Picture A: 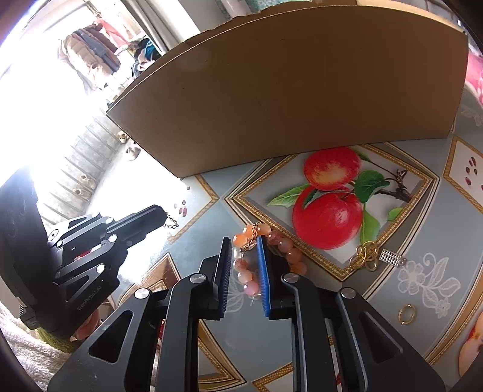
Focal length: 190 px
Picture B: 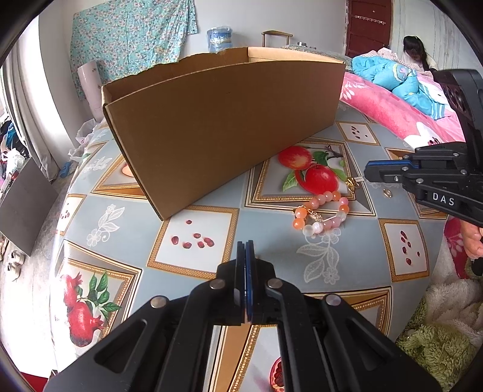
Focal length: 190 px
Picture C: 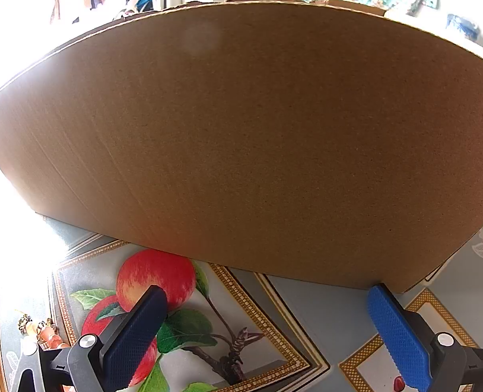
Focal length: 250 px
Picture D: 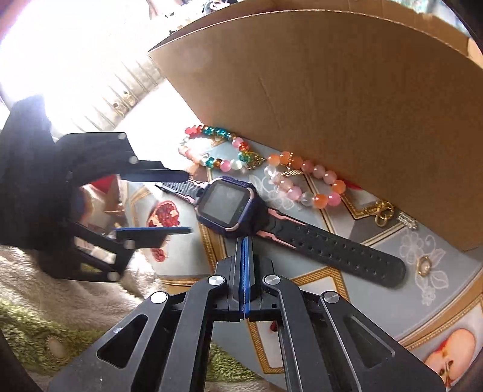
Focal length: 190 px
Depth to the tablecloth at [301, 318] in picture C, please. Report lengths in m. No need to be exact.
0.10
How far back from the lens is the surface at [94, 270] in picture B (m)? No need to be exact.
0.13
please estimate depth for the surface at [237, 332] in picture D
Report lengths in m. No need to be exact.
0.11
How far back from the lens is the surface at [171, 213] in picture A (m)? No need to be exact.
0.18
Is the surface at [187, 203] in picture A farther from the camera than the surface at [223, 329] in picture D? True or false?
True.
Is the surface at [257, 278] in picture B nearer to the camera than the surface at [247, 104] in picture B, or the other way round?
surface at [257, 278] in picture B
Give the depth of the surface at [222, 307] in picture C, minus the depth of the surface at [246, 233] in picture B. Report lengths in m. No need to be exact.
-0.04
